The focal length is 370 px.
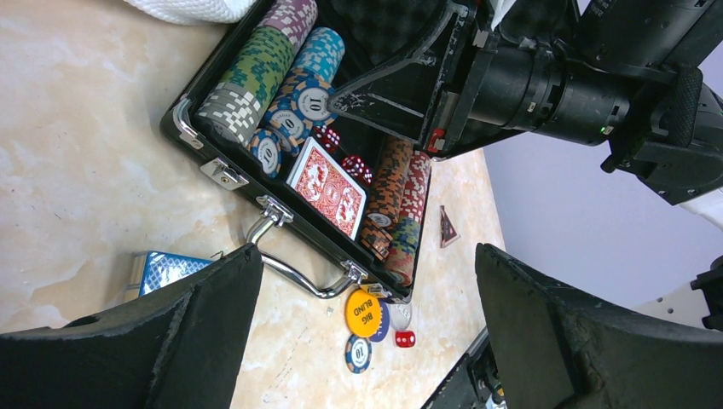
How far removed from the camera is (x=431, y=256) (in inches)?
21.34

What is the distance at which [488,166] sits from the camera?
86.2cm

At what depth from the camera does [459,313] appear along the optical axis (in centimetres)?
58.2

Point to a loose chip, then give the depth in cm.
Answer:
(358, 351), 37.2 cm

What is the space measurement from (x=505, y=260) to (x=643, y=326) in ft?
0.171

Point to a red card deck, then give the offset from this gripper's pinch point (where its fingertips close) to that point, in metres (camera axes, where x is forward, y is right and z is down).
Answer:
(328, 187), offset (0.188, -0.035, -0.035)

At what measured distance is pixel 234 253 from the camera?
0.129 metres

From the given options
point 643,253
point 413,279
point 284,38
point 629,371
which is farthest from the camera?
point 643,253

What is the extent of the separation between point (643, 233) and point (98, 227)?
0.896 metres

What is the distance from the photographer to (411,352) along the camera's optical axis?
45.4 cm

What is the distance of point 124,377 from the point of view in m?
0.065

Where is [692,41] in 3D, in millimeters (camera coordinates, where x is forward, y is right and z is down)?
(211, 188, -94)

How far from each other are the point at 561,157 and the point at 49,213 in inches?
33.92

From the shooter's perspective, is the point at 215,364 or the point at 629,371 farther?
the point at 215,364

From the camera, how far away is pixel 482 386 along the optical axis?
0.575 metres

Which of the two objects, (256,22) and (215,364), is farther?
(256,22)

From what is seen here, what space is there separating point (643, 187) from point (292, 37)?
752 mm

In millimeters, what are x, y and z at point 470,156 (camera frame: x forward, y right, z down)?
(758, 211, -99)

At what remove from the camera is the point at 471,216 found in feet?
2.298
